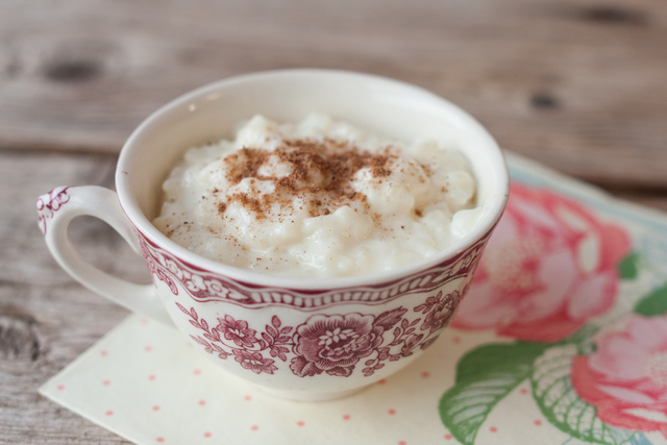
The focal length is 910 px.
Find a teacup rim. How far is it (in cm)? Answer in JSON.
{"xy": [281, 280], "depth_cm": 19.9}
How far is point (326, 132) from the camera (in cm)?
27.3
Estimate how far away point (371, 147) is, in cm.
26.7
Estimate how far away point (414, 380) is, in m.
0.249
